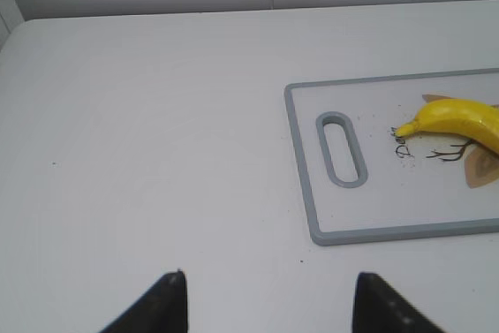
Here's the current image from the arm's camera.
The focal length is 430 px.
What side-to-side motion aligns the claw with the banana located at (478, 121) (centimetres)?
Seen from the wrist camera, the banana located at (478, 121) is offset from the fingertips by 21.2 centimetres to the right.
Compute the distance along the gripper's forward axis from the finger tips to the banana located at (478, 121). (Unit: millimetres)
The forward offset of the banana located at (478, 121) from the gripper's fingertips along the gripper's pointing direction is 333 millimetres.
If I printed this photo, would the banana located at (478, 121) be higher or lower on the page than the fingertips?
The banana located at (478, 121) is higher in the photo.
